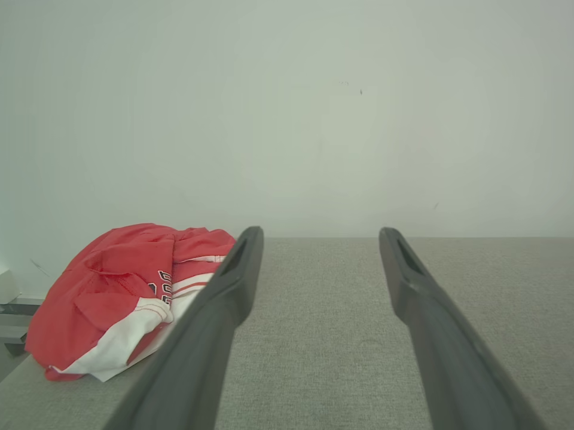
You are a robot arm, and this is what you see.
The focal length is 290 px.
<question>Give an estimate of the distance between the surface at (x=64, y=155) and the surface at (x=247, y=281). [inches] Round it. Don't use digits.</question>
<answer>thirty-one inches</answer>
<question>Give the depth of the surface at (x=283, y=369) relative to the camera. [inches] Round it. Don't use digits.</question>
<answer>ten inches</answer>
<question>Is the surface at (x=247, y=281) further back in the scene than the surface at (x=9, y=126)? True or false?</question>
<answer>false</answer>
